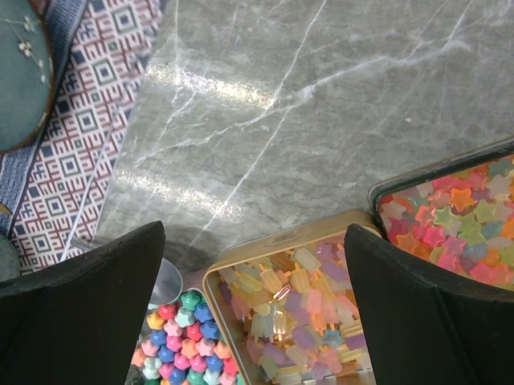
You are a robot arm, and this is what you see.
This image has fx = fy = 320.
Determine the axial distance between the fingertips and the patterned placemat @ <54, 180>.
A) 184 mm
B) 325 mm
A) 184 mm
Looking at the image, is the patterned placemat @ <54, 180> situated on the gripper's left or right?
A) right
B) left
B) left
